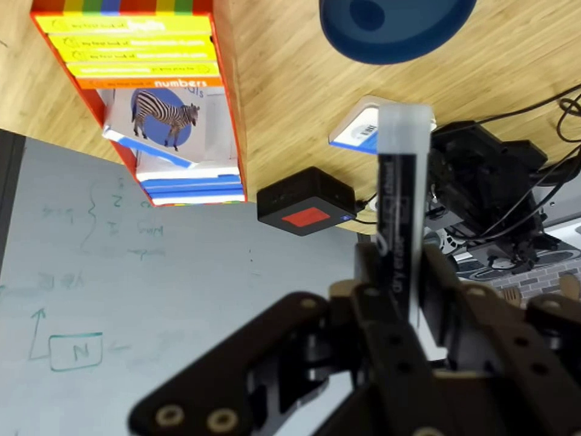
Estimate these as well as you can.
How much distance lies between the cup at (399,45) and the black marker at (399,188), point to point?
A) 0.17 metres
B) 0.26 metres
A) 0.17 metres

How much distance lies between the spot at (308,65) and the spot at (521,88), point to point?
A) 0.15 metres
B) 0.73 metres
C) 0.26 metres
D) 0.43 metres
C) 0.26 metres

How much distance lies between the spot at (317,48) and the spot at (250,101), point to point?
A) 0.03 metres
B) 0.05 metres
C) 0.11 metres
C) 0.11 metres

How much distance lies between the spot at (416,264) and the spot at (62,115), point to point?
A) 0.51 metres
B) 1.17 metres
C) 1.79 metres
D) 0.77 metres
A) 0.51 metres

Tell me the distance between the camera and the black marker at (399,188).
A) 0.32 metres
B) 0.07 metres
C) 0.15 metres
C) 0.15 metres

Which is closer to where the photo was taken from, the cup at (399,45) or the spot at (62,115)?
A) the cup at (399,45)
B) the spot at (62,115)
A) the cup at (399,45)

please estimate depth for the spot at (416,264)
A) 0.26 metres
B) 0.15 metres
B) 0.15 metres

